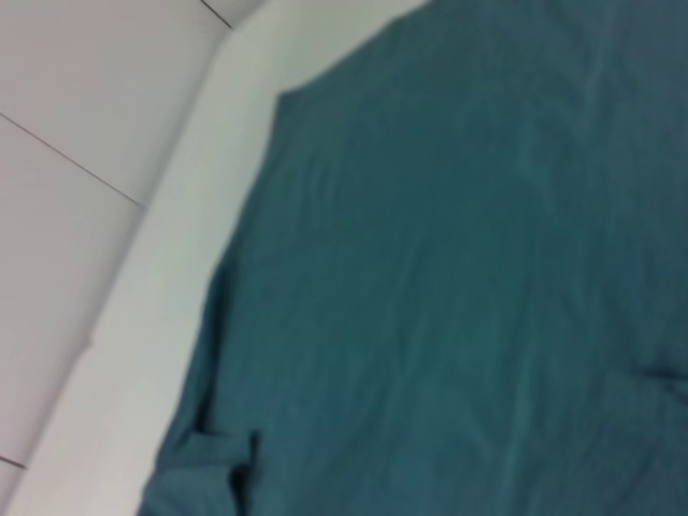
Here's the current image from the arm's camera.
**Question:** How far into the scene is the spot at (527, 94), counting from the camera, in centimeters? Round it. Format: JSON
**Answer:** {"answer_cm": 42}

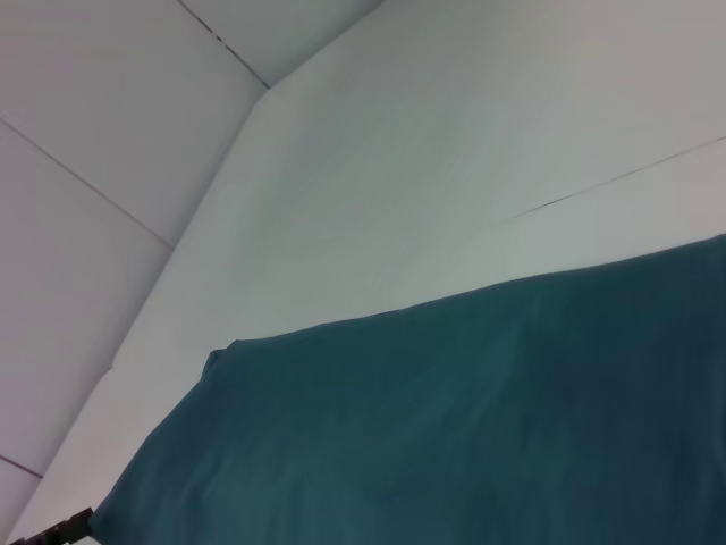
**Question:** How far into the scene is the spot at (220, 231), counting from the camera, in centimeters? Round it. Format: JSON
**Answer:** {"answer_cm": 96}

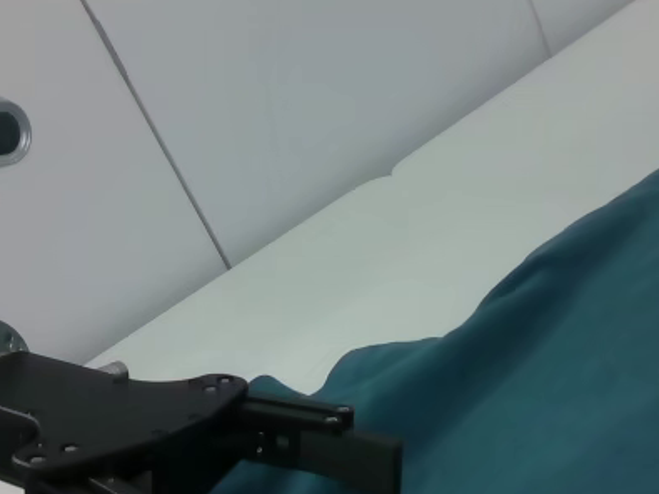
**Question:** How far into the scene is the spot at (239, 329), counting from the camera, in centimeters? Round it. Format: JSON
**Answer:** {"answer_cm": 73}

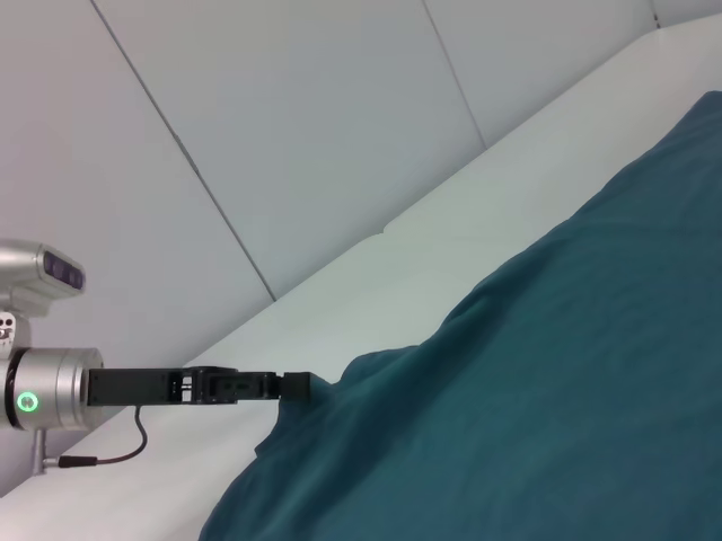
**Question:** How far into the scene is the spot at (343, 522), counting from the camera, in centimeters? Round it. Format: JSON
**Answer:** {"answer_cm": 39}

